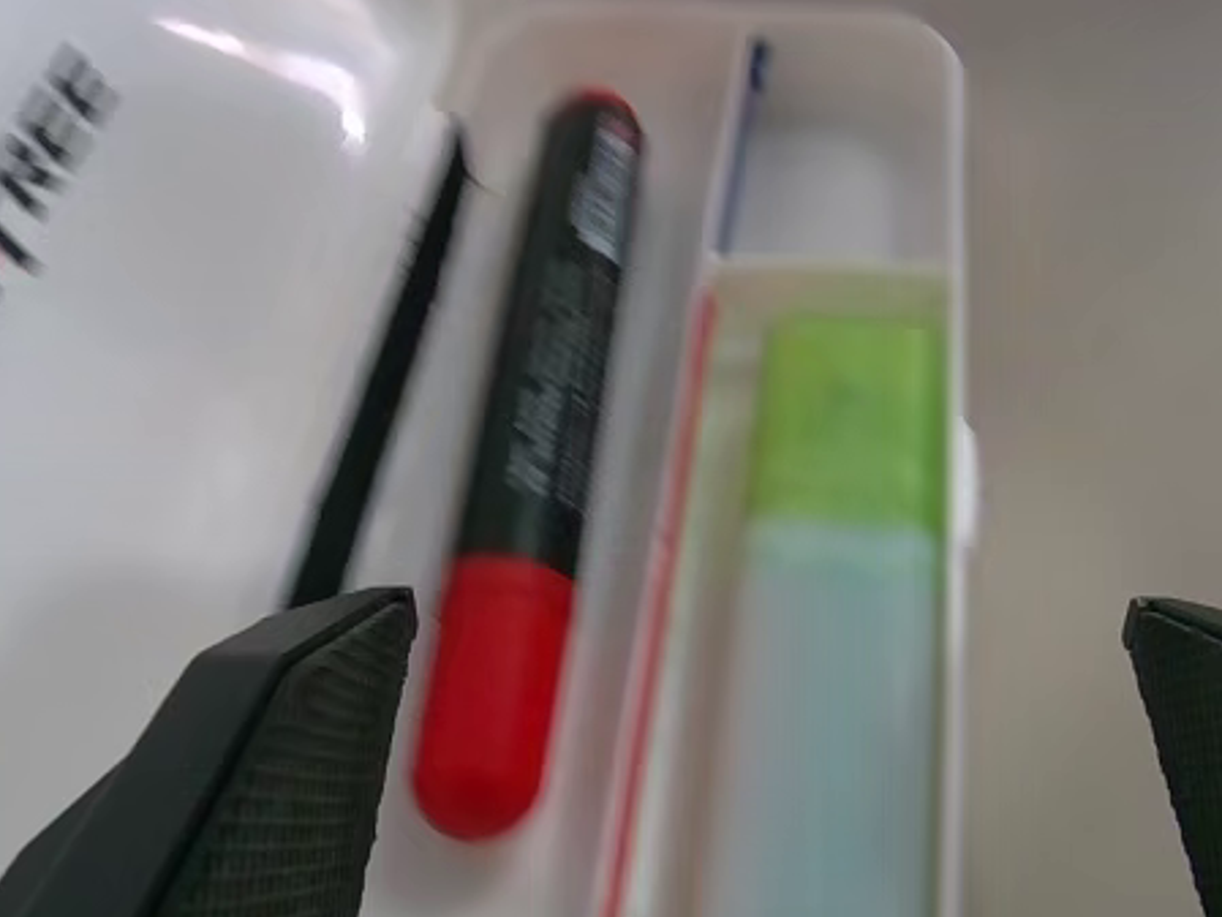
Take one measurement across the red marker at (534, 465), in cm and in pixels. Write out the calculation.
True size ~ 1.5 cm
Endpoints: (478, 455), (588, 475)
Apparent size = sqrt((588 - 478)**2 + (475 - 455)**2) = 112 px
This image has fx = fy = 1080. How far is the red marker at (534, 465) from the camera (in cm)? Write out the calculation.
Distance from the camera = focal length * true size / apparent size = 1080 * 1.5 / 112 = 14.5 cm
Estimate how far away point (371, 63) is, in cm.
17.5
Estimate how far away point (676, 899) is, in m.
0.124
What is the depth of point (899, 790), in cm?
12.5
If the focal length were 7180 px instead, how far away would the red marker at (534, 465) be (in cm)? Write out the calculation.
Distance from the camera = focal length * true size / apparent size = 7180 * 1.5 / 112 = 96.2 cm
